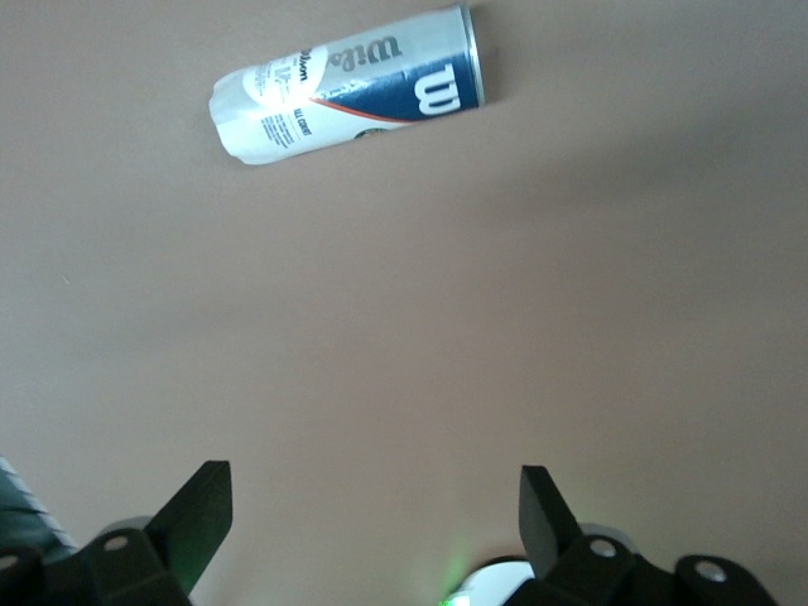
Q: Please tell me how long the can is.
A: Around 21 centimeters long.
Q: what depth is the can at
A: Its depth is about 35 centimeters.
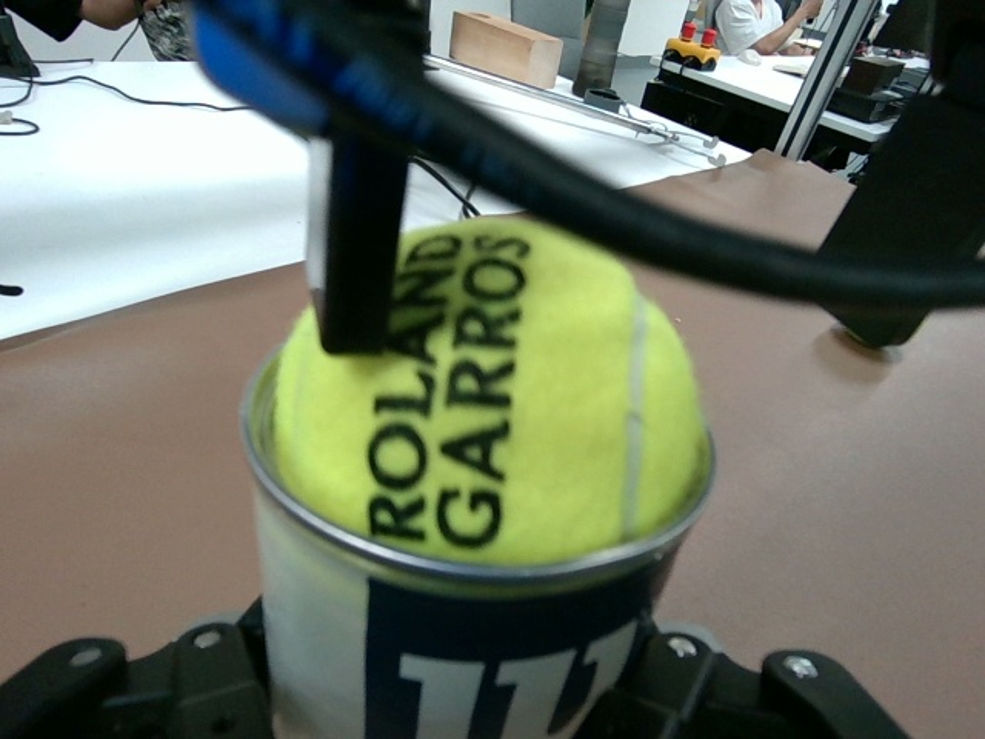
Q: what depth is the can at
A: Its depth is about 7 centimeters.
